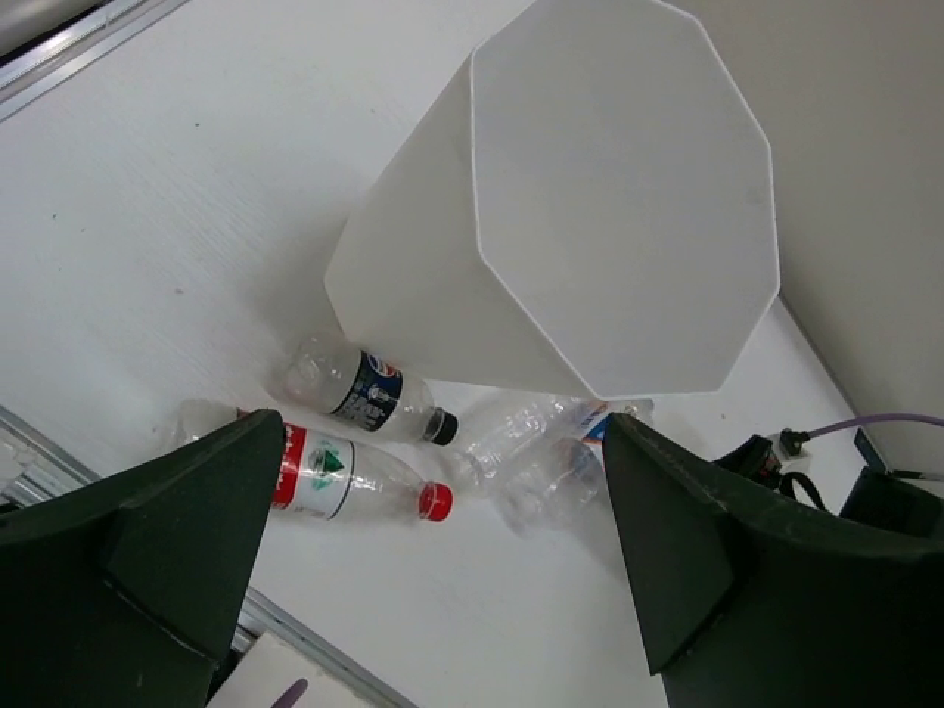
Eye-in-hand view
fingertips to the white octagonal bin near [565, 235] ... 0.31 m
tool tip to the bottle near [332, 376] along axis ... 0.18 m
lateral gap from the fingertips to the bottle near [332, 376] ... Left 0.09 m
